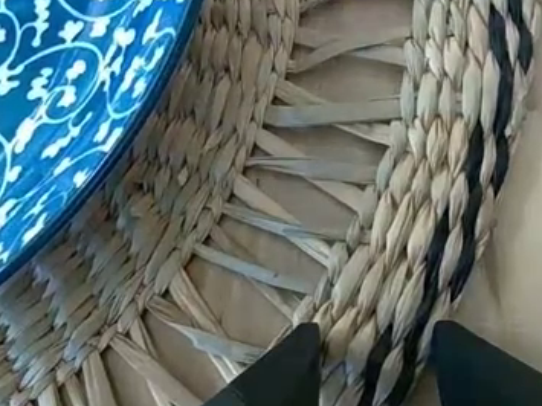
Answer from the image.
**Question:** How do I reposition the tool tip sideways and up or down so it's aimed at the blue speckled plate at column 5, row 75 (cm)?
**Answer:** 10.1 cm left; 5.8 cm up

**Question:** How far should the end effector advance along its axis to be level with the blue speckled plate (cm)?
**Answer:** 4.8 cm

